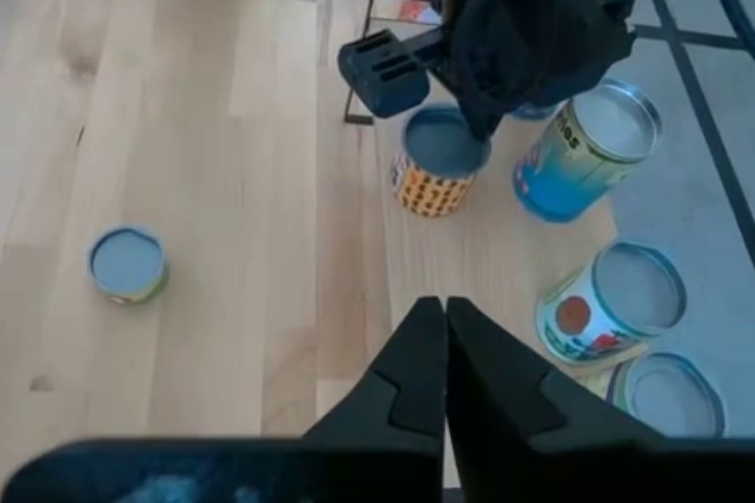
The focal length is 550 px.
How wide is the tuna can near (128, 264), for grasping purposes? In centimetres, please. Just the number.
6.4
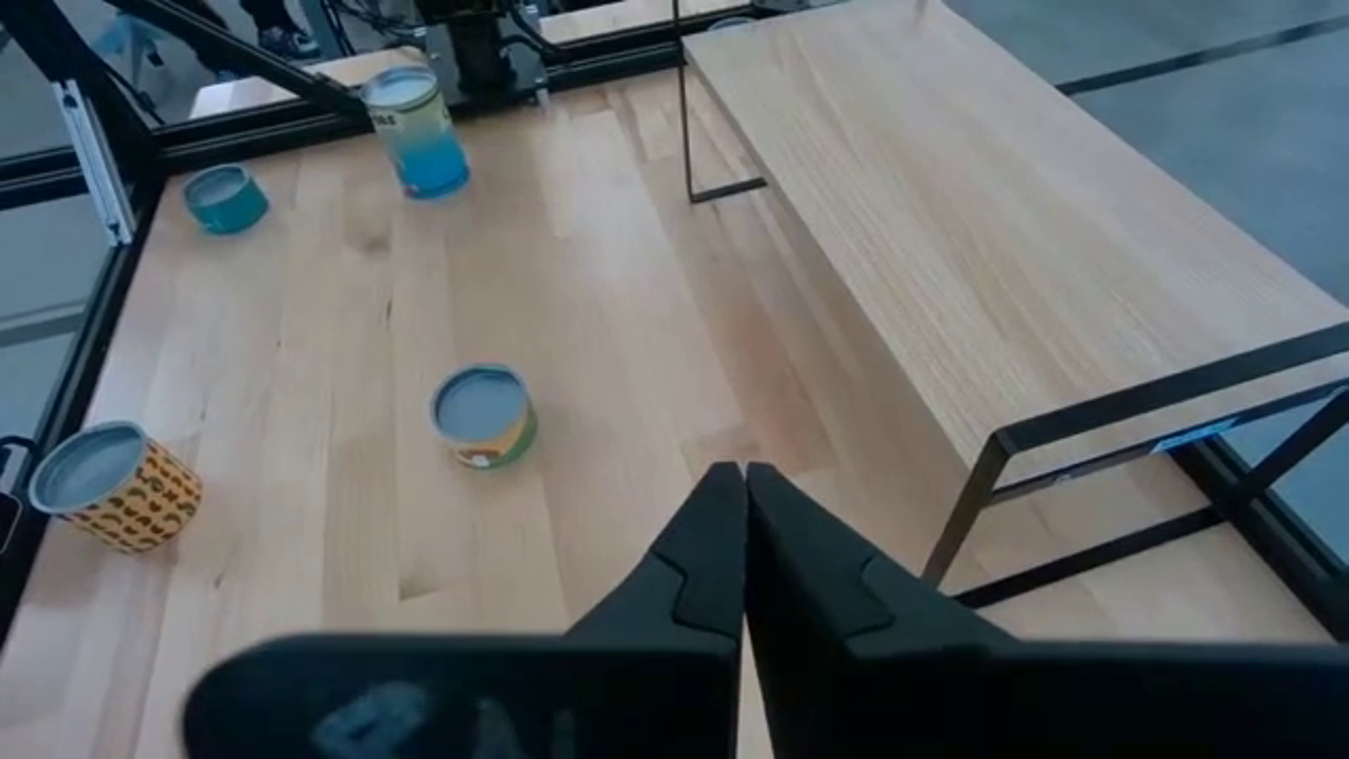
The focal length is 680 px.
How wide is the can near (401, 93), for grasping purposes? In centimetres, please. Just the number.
6.1
